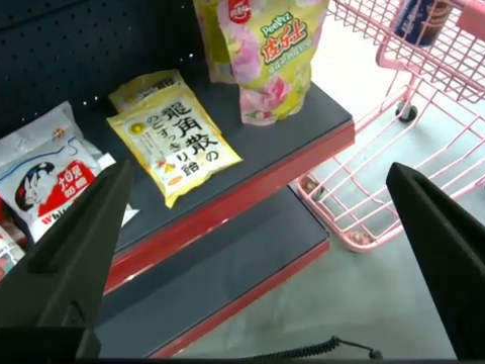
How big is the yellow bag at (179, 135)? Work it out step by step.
Real size ≈ 13.4 cm
Edge pixels: (140, 163), (208, 115)
Size in the image = √((208 − 140)² + (163 − 115)²) = 83 px
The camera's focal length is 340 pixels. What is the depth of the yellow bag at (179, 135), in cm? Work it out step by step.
Distance from the camera = focal length × real size ÷ size in the image = 340 × 13.4 ÷ 83 = 54.9 cm
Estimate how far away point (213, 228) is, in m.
0.516
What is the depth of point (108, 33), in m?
0.528
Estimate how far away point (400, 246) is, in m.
0.982
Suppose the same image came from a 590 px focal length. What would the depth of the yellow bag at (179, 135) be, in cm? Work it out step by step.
Distance from the camera = focal length × real size ÷ size in the image = 590 × 13.4 ÷ 83 = 95.3 cm
